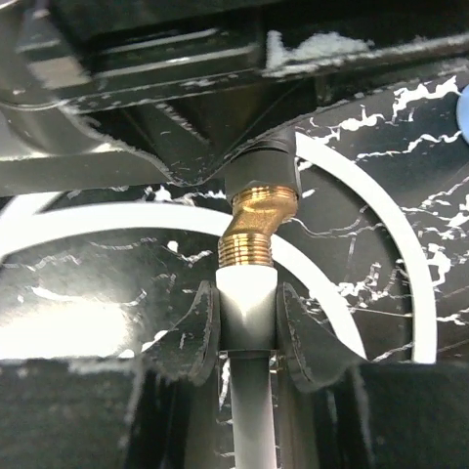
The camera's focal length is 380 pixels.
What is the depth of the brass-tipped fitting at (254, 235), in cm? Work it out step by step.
Actual size ≈ 3.0 cm
Endpoints: (246, 264), (270, 185)
Apparent size = sqrt((270 - 246)^2 + (264 - 185)^2) = 83 px
Depth = focal length * actual size / apparent size = 380 * 3.0 / 83 = 13.7 cm
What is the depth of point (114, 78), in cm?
7.9
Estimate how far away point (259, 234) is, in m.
0.136
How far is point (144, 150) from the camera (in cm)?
12.7
